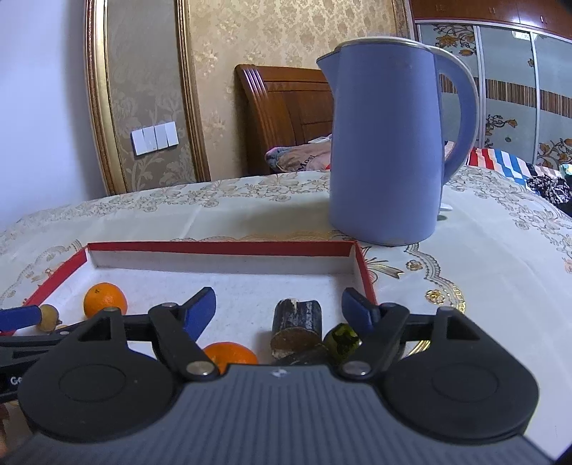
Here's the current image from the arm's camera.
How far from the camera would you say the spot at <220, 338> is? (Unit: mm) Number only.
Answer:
185
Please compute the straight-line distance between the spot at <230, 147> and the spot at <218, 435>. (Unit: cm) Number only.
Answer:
116.6
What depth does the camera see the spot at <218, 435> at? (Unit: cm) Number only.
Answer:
3.7
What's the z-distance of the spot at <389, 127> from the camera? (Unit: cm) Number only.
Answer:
24.2
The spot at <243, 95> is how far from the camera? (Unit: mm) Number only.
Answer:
1098
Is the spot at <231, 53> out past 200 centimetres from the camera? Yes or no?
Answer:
No.
